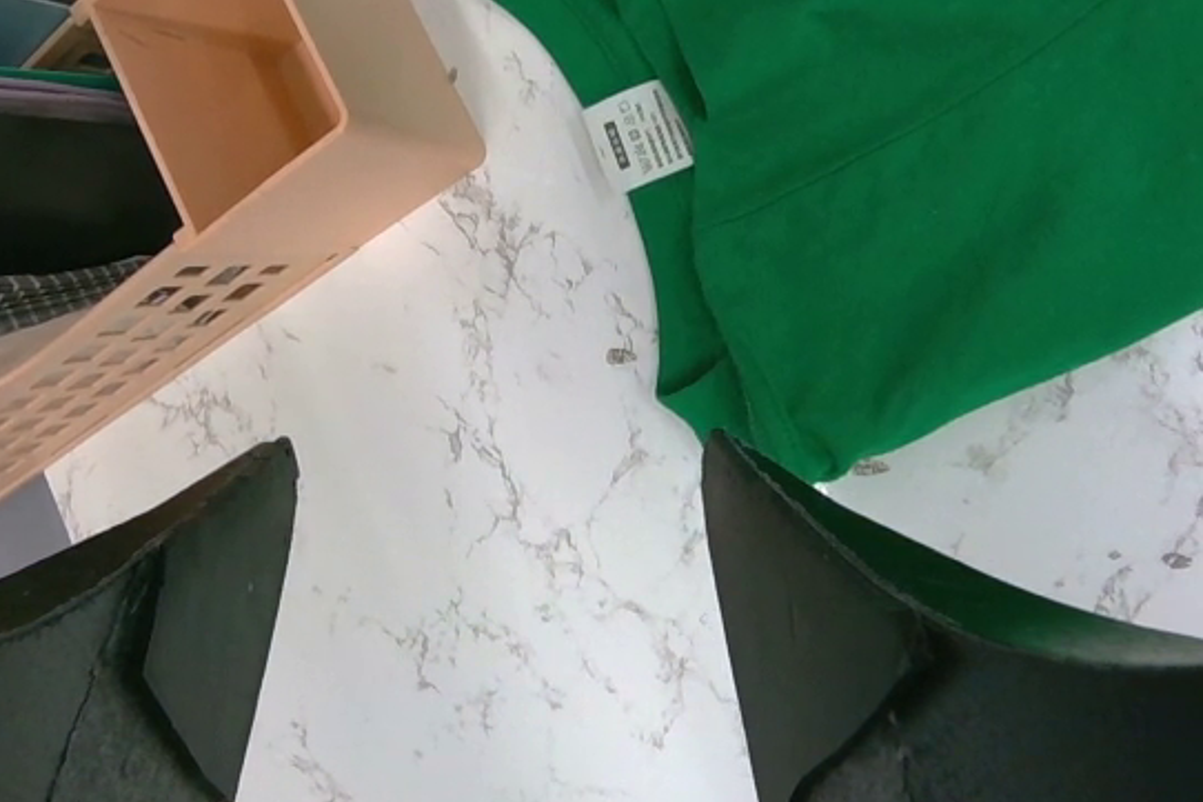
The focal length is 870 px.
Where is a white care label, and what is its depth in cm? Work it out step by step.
Pixel: (638, 129)
Edge pixels: (622, 94), (656, 178)
Size in pixels = sqrt((656 - 622)**2 + (178 - 94)**2) = 91 px
True size ~ 3.0 cm
Distance from the camera = focal length * true size / size in pixels = 870 * 3.0 / 91 = 28.7 cm
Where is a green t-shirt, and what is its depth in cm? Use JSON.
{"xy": [920, 29], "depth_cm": 24.0}
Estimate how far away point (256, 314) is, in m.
0.351
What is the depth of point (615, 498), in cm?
30.3
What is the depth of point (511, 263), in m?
0.310
